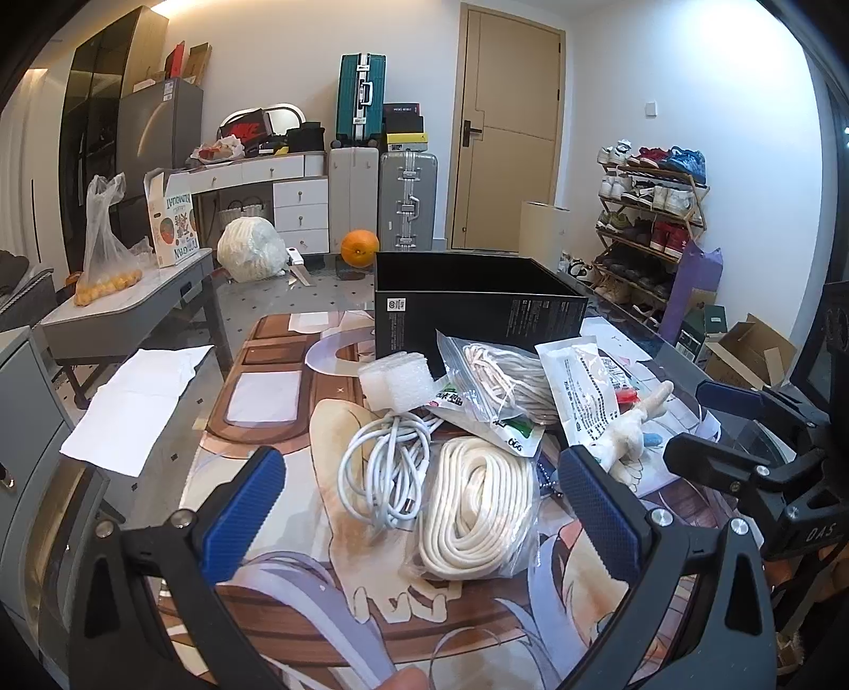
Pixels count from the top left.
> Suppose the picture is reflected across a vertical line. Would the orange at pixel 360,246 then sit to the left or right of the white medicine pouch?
right
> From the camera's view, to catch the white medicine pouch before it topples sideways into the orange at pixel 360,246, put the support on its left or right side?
left
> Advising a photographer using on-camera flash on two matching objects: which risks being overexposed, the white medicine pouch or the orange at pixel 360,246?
the white medicine pouch
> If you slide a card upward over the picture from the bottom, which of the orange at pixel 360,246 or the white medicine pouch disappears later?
the orange
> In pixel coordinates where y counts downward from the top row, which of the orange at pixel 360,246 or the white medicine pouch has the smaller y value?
the orange
